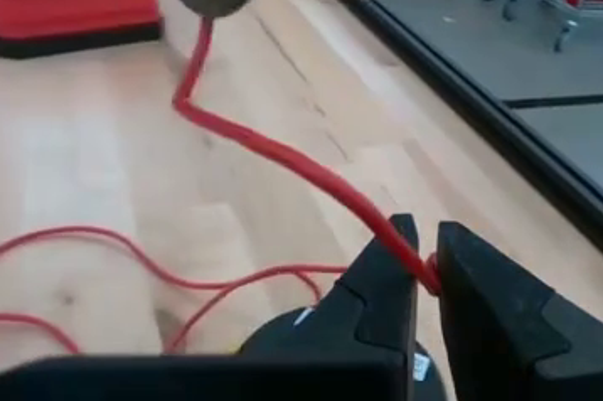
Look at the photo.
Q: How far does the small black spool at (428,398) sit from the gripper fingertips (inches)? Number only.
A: 3.1
